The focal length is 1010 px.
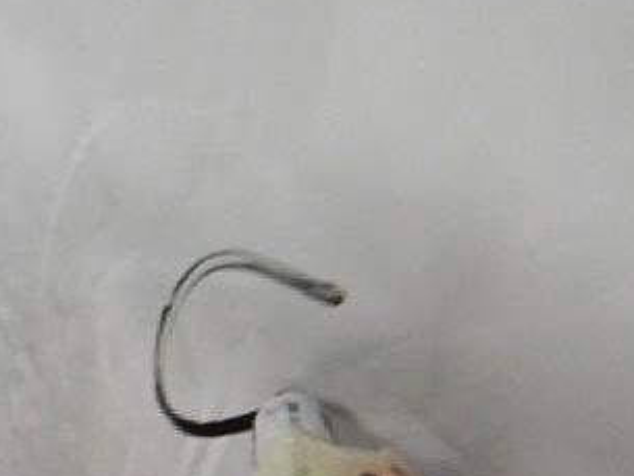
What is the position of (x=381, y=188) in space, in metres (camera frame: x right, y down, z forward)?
(0.012, -0.009, 0.196)

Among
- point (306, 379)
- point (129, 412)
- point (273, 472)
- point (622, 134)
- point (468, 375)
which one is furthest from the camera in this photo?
point (129, 412)

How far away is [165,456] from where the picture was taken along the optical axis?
0.24m

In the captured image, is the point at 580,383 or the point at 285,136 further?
the point at 285,136

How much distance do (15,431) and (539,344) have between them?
0.15 meters

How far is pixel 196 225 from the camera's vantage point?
0.22m

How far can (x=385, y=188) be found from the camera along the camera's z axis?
0.20 metres

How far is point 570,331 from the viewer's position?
0.18 m

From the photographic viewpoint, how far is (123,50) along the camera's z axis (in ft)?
0.74

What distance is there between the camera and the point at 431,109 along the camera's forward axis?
7.37 inches

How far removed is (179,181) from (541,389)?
91 mm

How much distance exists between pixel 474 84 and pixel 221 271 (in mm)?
71

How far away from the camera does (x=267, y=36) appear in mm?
205

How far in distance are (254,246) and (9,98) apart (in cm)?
8.0

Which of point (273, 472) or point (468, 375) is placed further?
point (468, 375)

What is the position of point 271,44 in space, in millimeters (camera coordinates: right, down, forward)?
(-9, -38, 204)

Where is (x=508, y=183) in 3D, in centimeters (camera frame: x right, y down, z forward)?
(3.4, -0.9, 18.1)

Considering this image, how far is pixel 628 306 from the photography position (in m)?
0.17

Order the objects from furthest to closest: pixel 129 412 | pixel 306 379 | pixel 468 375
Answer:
pixel 129 412, pixel 306 379, pixel 468 375

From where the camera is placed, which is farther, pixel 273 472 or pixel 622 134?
pixel 622 134

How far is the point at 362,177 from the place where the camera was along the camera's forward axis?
0.20m

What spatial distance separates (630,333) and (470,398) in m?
0.03

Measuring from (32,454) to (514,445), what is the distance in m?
0.14
